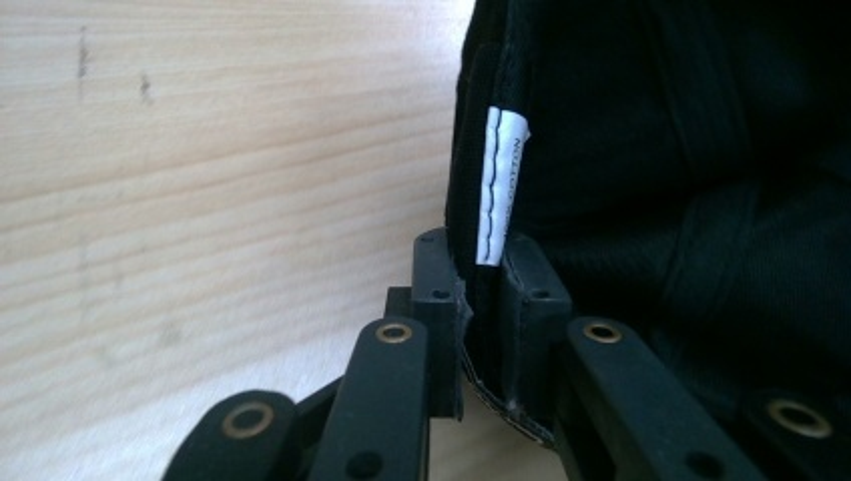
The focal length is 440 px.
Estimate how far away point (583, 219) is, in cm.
10.1
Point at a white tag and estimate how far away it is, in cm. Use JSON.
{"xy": [506, 135], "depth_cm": 7.7}
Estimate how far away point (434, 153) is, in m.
0.165
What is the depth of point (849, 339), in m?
0.085
